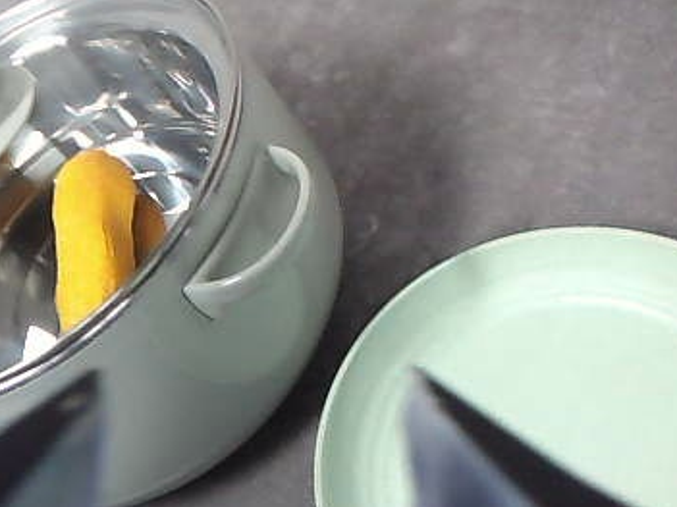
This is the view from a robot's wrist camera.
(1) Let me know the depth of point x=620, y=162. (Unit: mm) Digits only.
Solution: 433
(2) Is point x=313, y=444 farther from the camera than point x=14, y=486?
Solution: Yep.
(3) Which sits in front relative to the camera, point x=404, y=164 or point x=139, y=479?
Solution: point x=139, y=479
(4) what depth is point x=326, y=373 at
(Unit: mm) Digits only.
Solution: 433
